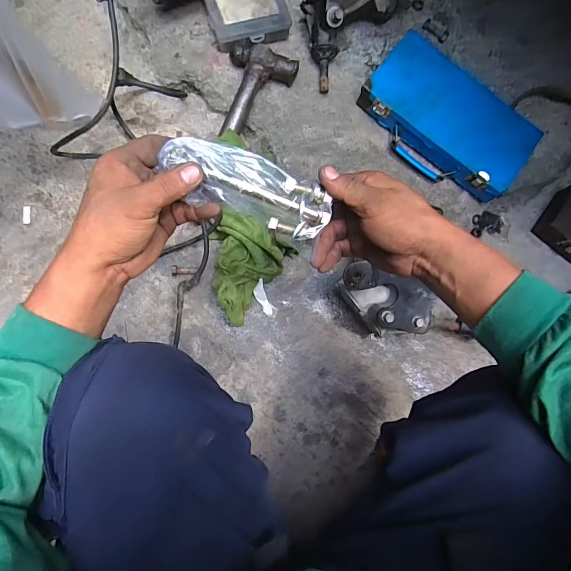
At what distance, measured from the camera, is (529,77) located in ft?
2.546

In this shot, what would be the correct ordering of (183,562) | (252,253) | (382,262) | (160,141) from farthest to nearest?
1. (252,253)
2. (382,262)
3. (160,141)
4. (183,562)

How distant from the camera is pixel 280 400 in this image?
64.0 cm

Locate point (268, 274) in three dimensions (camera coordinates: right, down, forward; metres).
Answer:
(-0.028, -0.019, 0.624)

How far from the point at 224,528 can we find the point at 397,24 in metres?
0.890

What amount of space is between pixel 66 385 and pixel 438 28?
2.972ft

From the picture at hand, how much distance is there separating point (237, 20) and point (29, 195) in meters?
0.474

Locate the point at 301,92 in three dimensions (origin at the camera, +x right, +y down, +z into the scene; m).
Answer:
(0.030, -0.358, 0.689)

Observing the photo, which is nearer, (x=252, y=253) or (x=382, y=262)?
(x=382, y=262)

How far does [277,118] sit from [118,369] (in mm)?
564

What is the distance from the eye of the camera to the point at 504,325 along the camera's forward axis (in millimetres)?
284

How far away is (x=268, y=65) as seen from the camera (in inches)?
25.31

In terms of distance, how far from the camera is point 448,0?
78.4 cm

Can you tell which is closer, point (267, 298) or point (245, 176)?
point (245, 176)

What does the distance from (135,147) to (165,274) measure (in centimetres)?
36.7

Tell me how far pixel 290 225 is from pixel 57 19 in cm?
73.4

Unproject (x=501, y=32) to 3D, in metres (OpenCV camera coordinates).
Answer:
(0.468, -0.549, 0.803)

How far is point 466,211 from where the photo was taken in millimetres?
711

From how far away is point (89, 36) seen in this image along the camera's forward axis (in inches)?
27.93

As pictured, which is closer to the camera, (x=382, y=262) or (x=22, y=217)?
(x=382, y=262)

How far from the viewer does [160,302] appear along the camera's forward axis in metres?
0.645

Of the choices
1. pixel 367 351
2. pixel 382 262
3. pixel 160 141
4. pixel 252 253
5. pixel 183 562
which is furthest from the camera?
pixel 367 351

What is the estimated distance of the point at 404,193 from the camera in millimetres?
315
